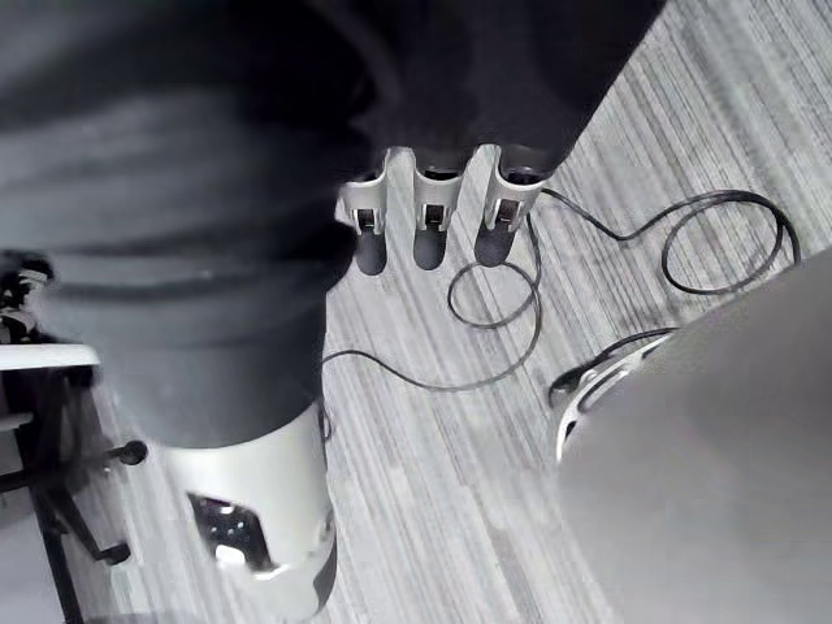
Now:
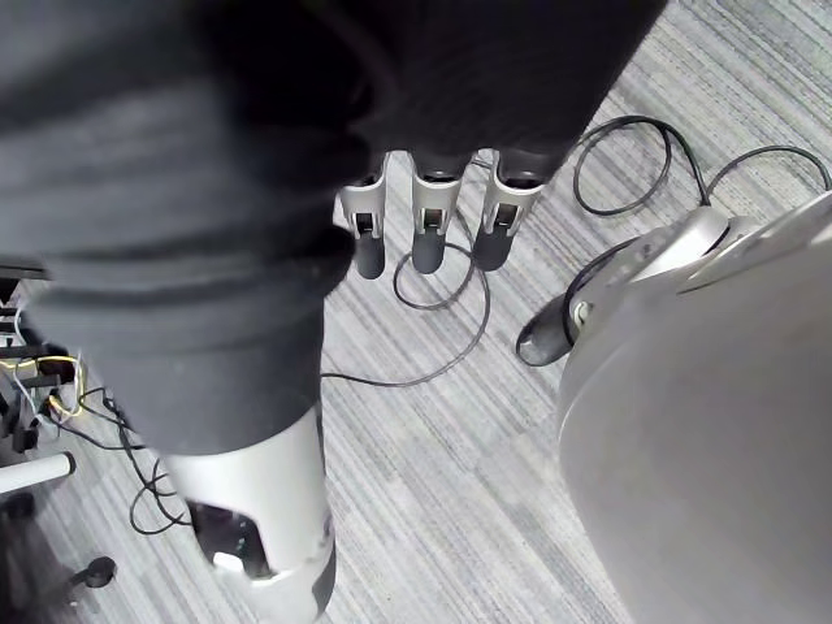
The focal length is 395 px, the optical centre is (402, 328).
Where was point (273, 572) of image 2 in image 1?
on the gripper
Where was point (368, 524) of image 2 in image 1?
[364, 495]
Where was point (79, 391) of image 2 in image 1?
hidden
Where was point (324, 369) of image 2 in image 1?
[361, 349]
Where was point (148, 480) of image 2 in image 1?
hidden
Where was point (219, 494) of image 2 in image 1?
on the gripper
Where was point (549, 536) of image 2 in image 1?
[521, 567]
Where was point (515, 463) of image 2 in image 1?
[512, 494]
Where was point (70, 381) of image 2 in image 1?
hidden
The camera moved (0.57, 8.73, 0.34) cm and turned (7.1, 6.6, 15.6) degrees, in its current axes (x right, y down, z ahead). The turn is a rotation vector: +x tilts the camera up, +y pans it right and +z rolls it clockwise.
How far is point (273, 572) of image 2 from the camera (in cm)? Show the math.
In image 1: it moves with the camera, so can't triangulate
Depth ~ 7.3 cm
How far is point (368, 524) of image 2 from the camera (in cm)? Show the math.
In image 1: (364, 495)
Lens distortion: small
Without the rotation = (364, 495) rotated by (-7.1, -6.6, -15.6) degrees = (371, 569)
Disparity in y = 569 - 524 = 45 px
Pixels from centre = 569 - 328 = 241 px
Depth = (focal length * move down - pixels from centre * move ahead) / disparity = (395 * 8.73 - 241 * 0.34) / 45 = (3448.35 - 81.94) / 45 = 3366.41 / 45 = 74.8 cm
